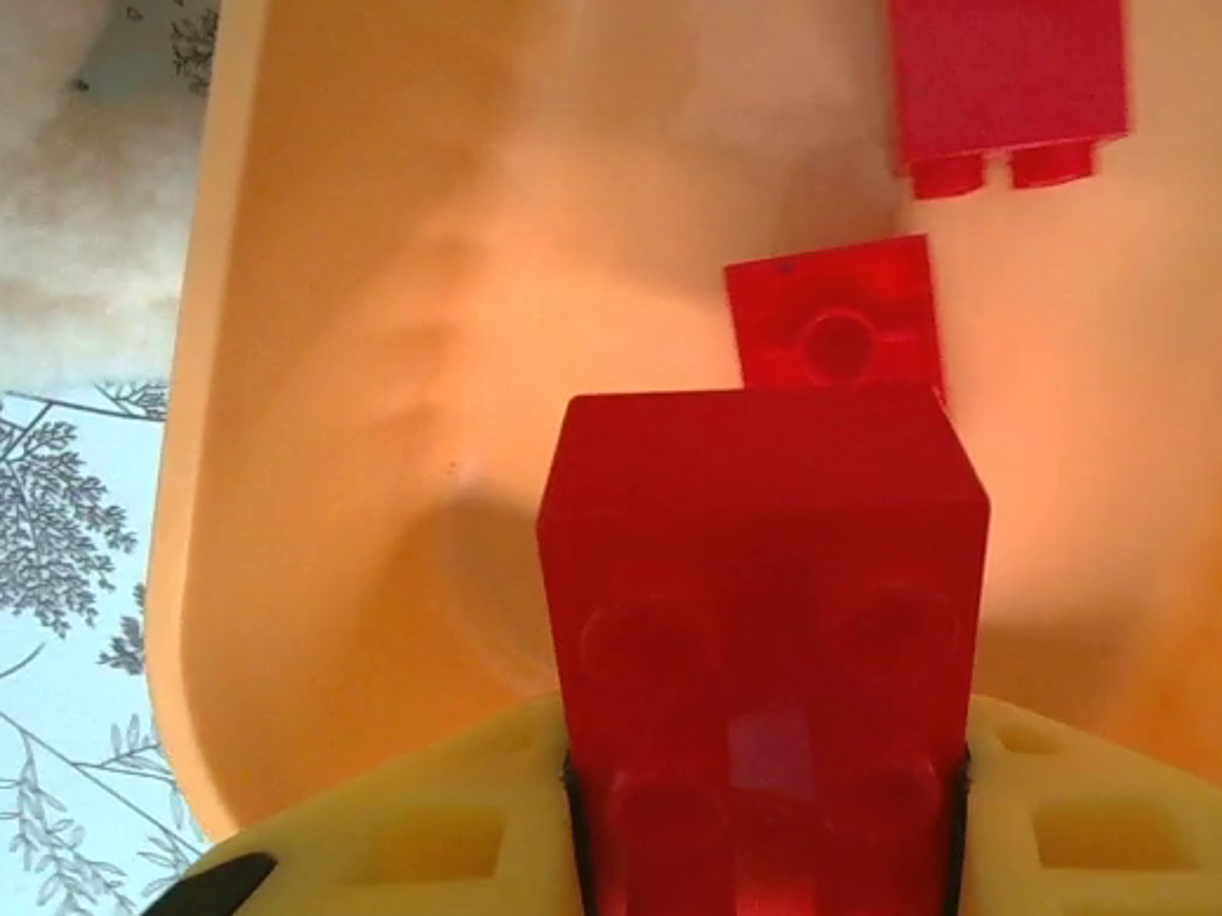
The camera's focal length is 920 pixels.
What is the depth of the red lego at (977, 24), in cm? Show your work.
Physical size ≈ 3.1 cm
Endpoints: (890, 31), (1122, 13)
Size in the image = √((1122 − 890)² + (31 − 13)²) = 233 px
Depth = focal length × physical size ÷ size in the image = 920 × 3.1 ÷ 233 = 12.2 cm
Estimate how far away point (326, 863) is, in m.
0.06
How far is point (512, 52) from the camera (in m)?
0.15
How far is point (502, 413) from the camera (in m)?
0.17
